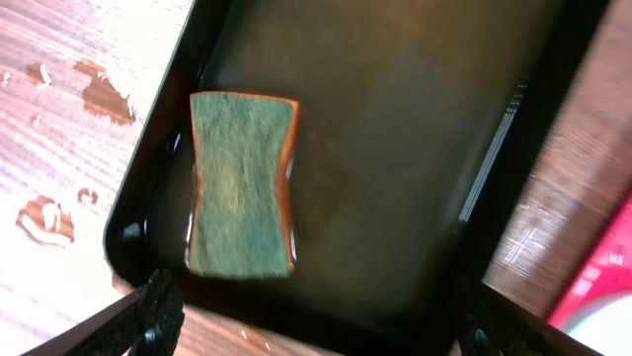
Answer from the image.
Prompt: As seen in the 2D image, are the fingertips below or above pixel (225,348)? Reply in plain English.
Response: In the 2D image, the fingertips are above pixel (225,348).

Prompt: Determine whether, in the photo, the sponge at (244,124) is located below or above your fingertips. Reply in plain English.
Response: The sponge at (244,124) appears above the fingertips in the photo.

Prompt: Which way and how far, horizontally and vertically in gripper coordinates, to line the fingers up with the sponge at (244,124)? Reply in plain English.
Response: The in-plane displacement from the gripper axis to the sponge at (244,124) amounts to 0.034 m left and 0.028 m up.

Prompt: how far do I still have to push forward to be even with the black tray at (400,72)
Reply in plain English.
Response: The axial distance from the jaws to the black tray is 0.124 m.

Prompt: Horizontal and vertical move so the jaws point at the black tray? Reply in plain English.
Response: Centering the claw on the black tray means moving it 0.049 m right and 0.046 m up.

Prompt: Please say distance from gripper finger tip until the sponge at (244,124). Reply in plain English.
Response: Measured from the fingertips, the sponge is 0.090 m away.

